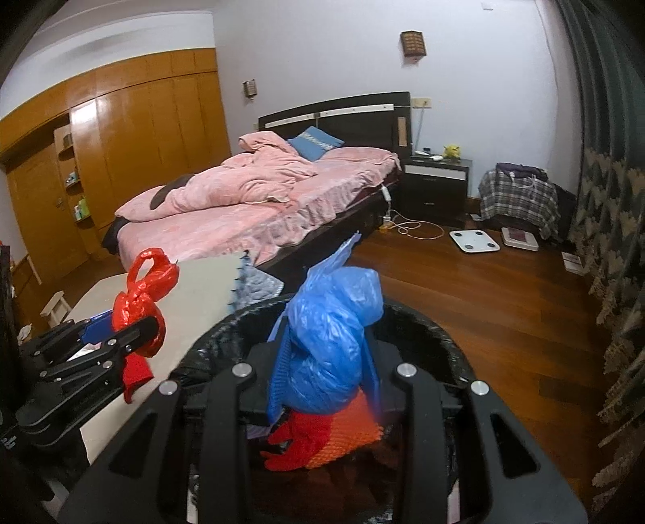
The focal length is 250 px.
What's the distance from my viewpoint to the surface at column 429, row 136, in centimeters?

Around 172.7 cm

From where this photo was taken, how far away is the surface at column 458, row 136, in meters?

Around 1.573 m

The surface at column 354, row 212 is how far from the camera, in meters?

Around 1.447 m

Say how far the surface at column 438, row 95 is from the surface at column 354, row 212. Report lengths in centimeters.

Around 129.2 cm

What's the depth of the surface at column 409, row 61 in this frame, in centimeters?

Around 144.7 cm

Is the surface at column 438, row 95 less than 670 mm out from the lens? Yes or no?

No

